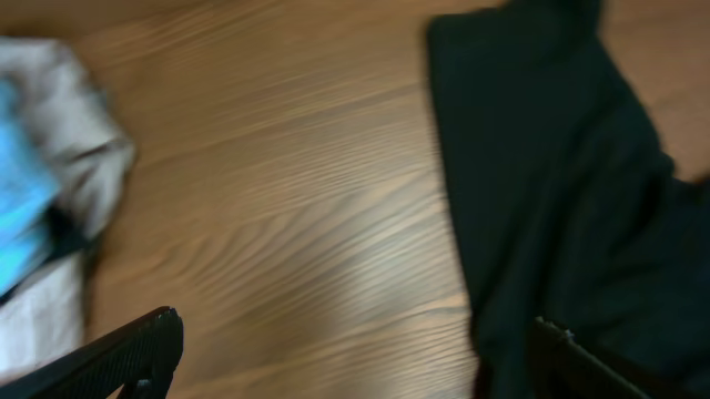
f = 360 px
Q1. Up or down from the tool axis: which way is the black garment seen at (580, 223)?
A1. It's down in the gripper's frame.

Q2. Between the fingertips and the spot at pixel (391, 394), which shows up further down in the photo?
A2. The spot at pixel (391, 394) is further down in the photo.

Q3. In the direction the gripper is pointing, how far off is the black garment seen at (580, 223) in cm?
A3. About 23.0 centimetres, forward only.

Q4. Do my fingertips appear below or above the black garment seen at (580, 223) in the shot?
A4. The fingertips appear below the black garment seen at (580, 223) in the shot.

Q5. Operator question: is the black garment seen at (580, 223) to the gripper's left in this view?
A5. Nope.

